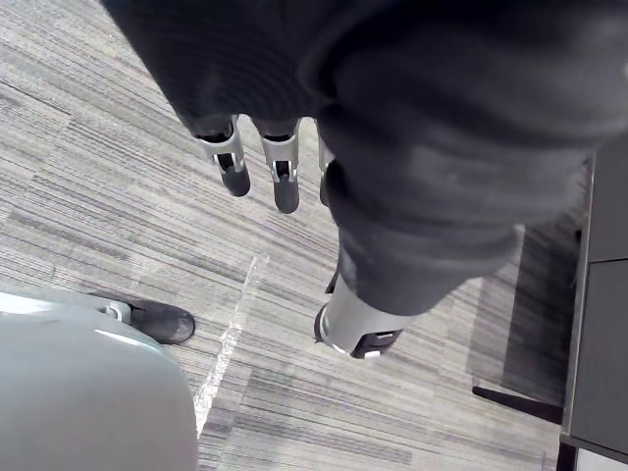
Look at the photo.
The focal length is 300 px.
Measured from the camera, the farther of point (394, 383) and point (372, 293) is point (394, 383).
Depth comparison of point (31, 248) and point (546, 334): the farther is point (546, 334).
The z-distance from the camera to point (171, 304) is 21.8 inches.
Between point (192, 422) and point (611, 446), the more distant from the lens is point (611, 446).
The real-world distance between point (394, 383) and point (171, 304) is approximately 21.3 inches.
